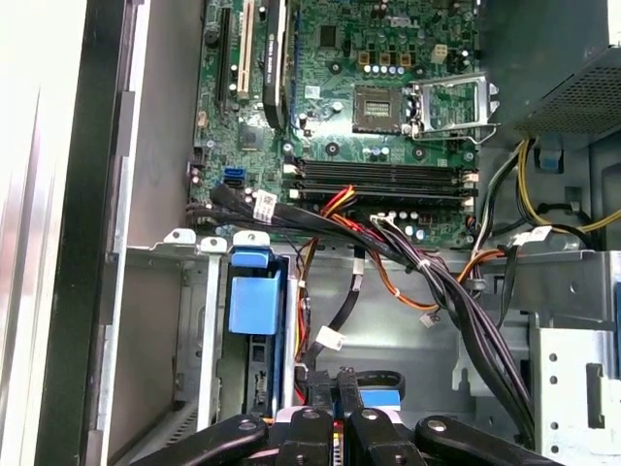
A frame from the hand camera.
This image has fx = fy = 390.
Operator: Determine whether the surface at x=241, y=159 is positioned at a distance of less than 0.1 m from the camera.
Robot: No
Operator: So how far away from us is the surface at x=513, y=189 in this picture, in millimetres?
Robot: 333 mm
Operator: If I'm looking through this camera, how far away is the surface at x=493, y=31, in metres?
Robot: 0.323 m
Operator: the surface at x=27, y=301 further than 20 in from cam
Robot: No
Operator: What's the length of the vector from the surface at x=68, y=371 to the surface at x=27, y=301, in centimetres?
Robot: 22.8 cm
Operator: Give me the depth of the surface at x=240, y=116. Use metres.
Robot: 0.333 m
